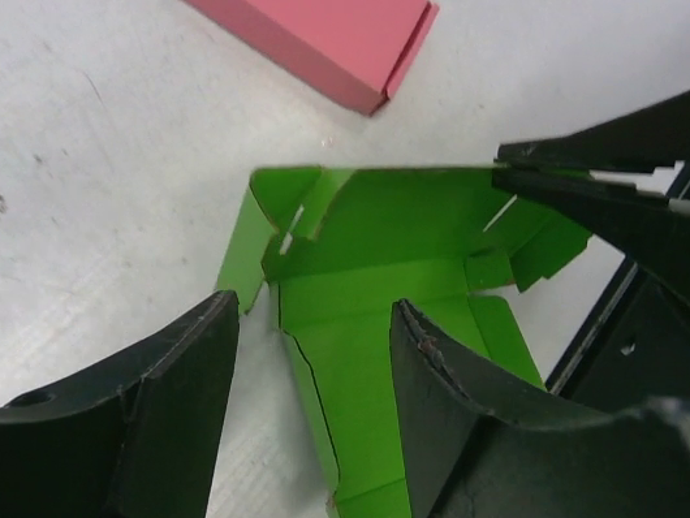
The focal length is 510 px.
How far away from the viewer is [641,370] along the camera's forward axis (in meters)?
0.35

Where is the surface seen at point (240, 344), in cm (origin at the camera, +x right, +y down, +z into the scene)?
(-5.1, 4.1, 24.6)

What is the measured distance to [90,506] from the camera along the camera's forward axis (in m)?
0.06

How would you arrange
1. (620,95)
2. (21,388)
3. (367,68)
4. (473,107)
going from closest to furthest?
(21,388) < (367,68) < (473,107) < (620,95)

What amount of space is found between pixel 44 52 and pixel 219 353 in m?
0.20

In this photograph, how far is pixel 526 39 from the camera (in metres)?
0.37

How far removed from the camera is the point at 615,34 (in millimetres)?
414

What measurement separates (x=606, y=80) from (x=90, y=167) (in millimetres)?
373

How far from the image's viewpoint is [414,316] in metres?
0.12

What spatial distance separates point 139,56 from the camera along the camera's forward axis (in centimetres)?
25.5

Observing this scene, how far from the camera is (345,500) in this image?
211 millimetres

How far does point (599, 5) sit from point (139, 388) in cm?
46.9

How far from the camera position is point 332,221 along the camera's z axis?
0.723 ft

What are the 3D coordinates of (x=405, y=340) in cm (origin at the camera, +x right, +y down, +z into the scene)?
(1.4, 1.8, 11.7)

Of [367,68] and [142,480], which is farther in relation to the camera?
[367,68]

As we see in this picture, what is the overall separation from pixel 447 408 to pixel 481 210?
0.596ft

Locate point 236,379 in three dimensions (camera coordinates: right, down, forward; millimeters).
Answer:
(-52, 57, 242)

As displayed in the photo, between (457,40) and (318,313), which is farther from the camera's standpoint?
(457,40)

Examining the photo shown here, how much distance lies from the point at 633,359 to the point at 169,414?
341 mm

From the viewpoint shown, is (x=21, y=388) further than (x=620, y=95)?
No

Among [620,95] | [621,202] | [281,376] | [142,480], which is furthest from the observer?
[620,95]

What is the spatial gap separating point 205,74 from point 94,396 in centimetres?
22.9

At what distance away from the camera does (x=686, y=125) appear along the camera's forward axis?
0.15 meters
